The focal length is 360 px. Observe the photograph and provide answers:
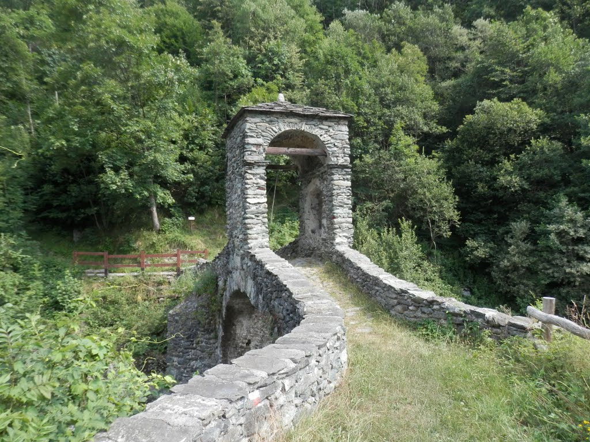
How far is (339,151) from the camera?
870 centimetres

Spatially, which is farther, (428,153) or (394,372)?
(428,153)

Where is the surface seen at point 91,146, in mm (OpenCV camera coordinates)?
(-8265, -3028, 14406)

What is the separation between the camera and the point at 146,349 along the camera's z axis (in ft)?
37.4

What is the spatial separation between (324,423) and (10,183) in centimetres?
1351

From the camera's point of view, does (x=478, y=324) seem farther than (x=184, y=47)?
No

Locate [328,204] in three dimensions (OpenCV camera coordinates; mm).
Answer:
(837, -422, 8812)

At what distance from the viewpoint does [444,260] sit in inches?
538

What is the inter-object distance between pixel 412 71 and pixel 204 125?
11.2 metres

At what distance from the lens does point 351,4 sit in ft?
91.1

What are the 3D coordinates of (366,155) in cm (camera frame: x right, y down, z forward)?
(295, -273, 1470)

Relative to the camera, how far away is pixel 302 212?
10.3m

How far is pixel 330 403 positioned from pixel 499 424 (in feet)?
4.53

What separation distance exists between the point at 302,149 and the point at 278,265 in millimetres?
3267

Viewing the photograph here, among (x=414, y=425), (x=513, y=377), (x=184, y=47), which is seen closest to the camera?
(x=414, y=425)

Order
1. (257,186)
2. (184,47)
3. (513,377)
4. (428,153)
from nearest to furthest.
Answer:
1. (513,377)
2. (257,186)
3. (428,153)
4. (184,47)

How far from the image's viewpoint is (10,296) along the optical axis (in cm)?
979

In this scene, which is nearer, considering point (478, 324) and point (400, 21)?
point (478, 324)

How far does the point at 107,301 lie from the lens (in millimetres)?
12680

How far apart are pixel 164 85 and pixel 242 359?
13731 millimetres

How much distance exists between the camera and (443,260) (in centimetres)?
1366

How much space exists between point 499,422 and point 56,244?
1813 cm

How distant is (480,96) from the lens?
52.7 ft
